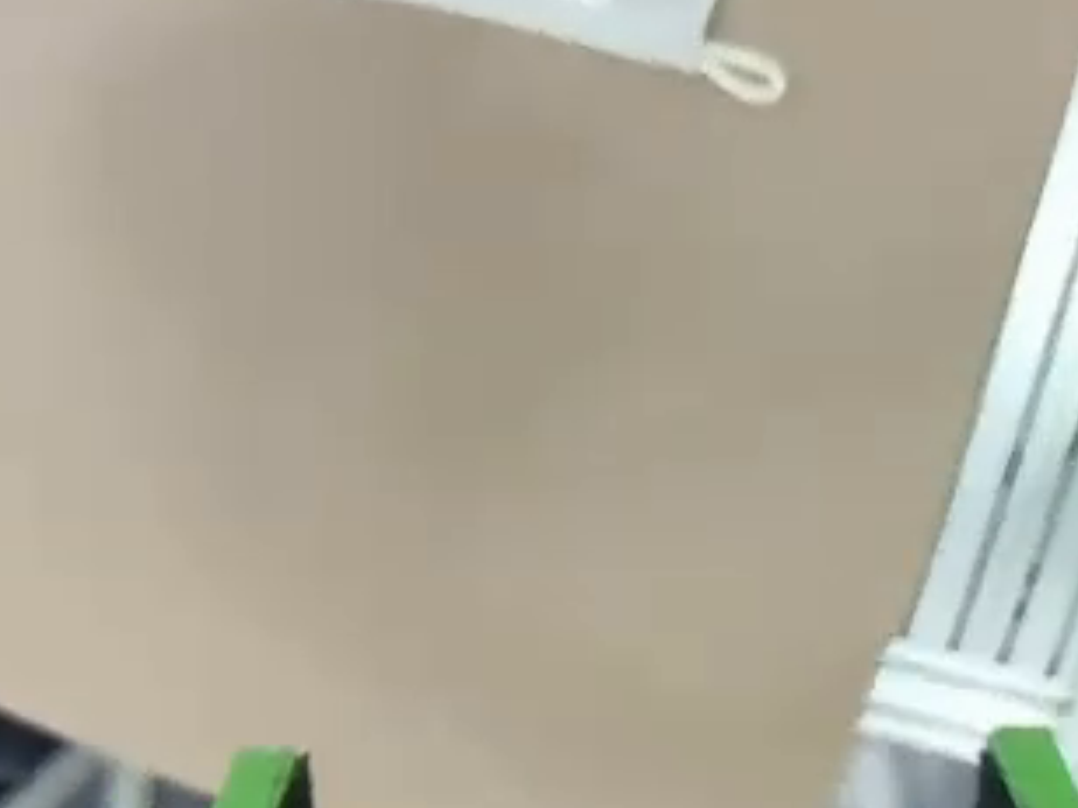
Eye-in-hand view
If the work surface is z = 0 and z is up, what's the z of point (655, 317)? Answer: It's 0.0 cm up.
